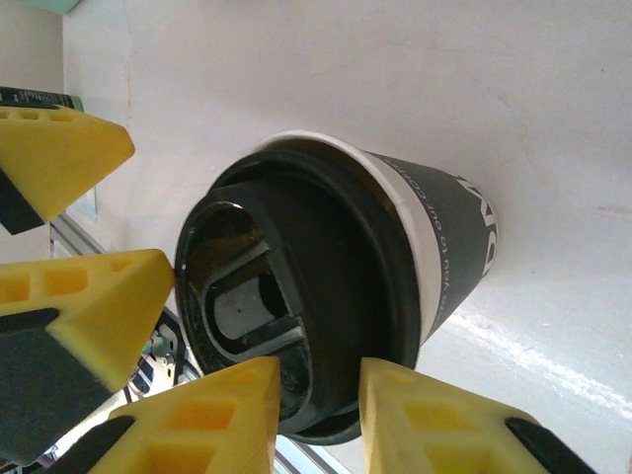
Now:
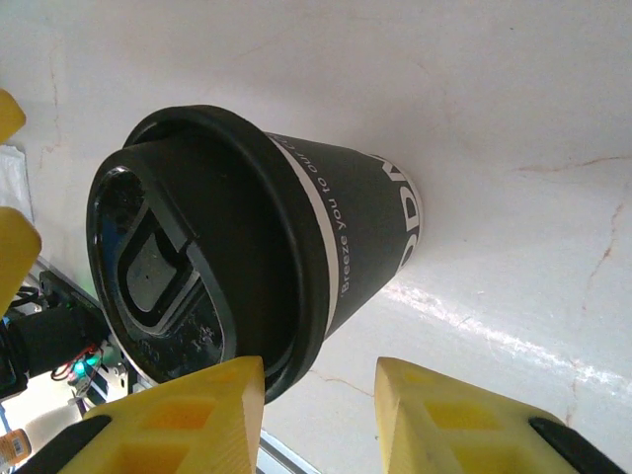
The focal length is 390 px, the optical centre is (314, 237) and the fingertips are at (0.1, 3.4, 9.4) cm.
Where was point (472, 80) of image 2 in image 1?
[555, 117]
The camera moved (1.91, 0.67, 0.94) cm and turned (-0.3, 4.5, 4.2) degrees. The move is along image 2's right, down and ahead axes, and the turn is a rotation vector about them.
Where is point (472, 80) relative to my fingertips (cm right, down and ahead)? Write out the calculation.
Match in image 1: (555, 117)
Lens distortion: small
With the camera's turn undone = (555, 117) rotated by (0.3, -4.5, -4.2) degrees = (506, 104)
Shift in x = 506 - 472 = 34 px
Pixels from centre = 506 - 314 = 192 px
Depth = (focal length * move right - pixels from centre * move ahead) / shift = (390 * 1.91 - 192 * 0.94) / 34 = (744.9 - 180.48) / 34 = 564.42 / 34 = 16.6 cm
Right of the camera = (x - centre x) * depth / focal length = (472 - 314) * 16.6 / 390 = 6.7 cm
Down from the camera = (y - centre y) * depth / focal length = (80 - 237) * 16.6 / 390 = -6.7 cm
From the fingertips = (right, down, depth) - fingertips = (6.7, -6.7, 16.6) - (0.1, 3.4, 9.4) = (6.6, -10.1, 7.2) cm
Is that point where the fingertips would close? no
